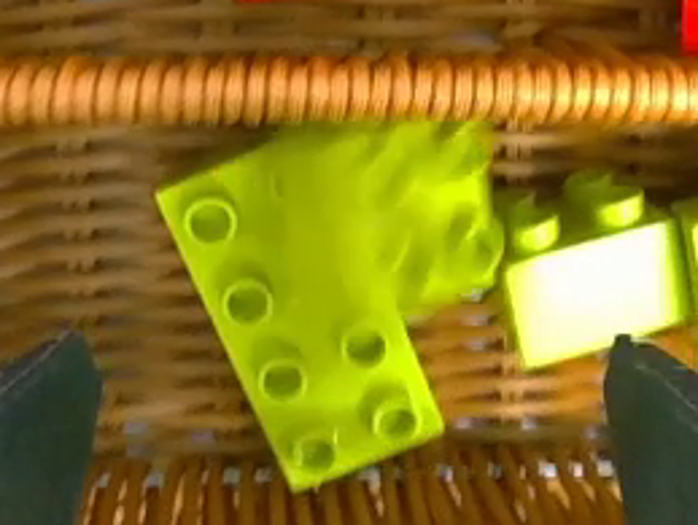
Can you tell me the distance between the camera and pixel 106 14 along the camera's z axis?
19.2 cm

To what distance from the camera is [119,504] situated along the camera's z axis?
0.21 metres

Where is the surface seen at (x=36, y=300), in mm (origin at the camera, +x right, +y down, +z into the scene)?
(-61, 7, 210)

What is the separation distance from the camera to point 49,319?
8.32 inches

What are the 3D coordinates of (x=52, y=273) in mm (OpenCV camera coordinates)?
(-58, 2, 209)

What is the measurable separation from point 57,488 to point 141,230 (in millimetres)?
78

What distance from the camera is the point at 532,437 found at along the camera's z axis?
228 mm

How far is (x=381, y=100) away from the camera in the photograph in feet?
0.49

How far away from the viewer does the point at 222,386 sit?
0.22 m

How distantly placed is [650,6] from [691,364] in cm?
6.8

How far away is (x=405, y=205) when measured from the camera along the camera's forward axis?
0.18m

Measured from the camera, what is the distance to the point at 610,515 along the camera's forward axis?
0.20 m

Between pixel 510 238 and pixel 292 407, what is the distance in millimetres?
52

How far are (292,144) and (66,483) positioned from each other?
7.0 centimetres

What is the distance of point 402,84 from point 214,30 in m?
0.06

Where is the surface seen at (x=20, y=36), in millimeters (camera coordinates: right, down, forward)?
(-59, -41, 191)

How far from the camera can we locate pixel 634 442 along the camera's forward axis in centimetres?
13.6
